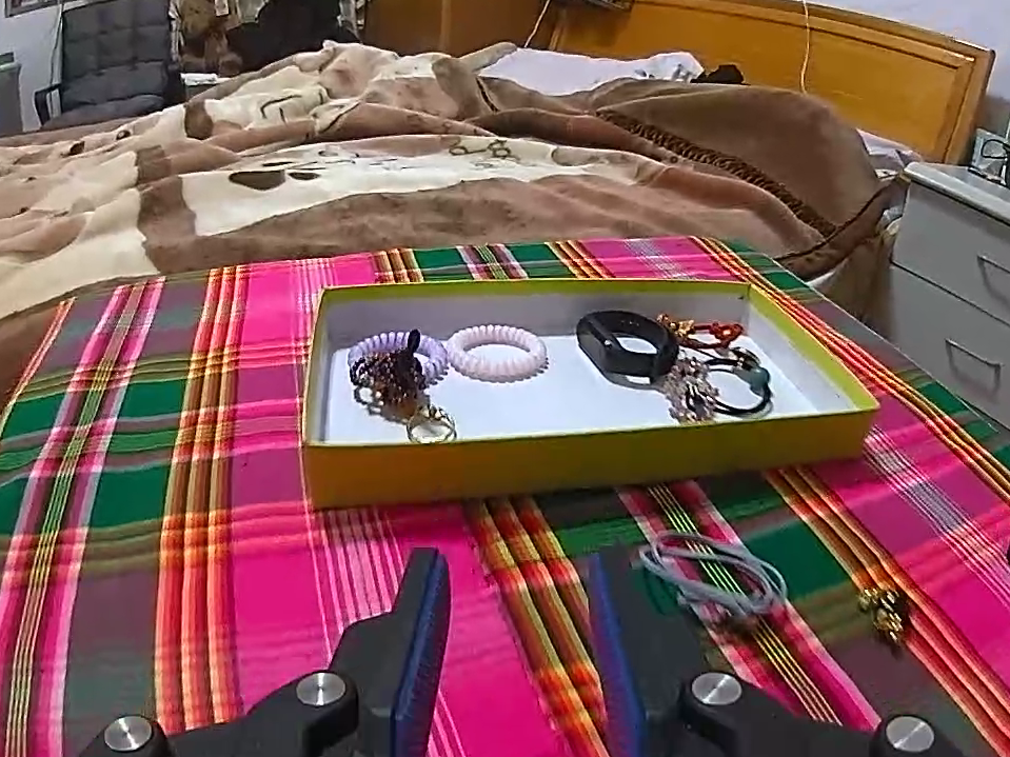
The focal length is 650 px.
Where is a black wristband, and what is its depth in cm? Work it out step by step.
Position in the image: (598, 333)
Edges: (577, 337), (677, 352)
Apparent span = sqrt((677 - 577)**2 + (352 - 337)**2) = 101 px
Physical span ~ 5.8 cm
Depth = focal length * physical span / apparent span = 650 * 5.8 / 101 = 37.3 cm
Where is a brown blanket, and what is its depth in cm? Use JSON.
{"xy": [318, 134], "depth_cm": 104.1}
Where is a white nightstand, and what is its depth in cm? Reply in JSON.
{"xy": [1003, 304], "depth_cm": 75.7}
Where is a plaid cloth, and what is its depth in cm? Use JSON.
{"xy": [137, 552], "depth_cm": 22.3}
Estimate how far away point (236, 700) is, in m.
0.180
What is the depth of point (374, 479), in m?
0.255
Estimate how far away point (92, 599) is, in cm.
19.9
